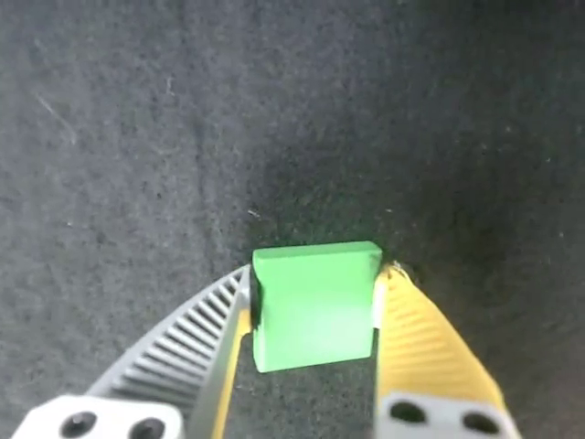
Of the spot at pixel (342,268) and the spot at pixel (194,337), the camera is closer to the spot at pixel (194,337).
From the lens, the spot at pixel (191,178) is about 129 millimeters away.
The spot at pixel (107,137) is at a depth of 124 millimeters.
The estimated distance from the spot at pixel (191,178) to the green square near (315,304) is 54 millimeters.
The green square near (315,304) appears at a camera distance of 122 millimeters.
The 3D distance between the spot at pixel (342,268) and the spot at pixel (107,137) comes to 79 millimeters.
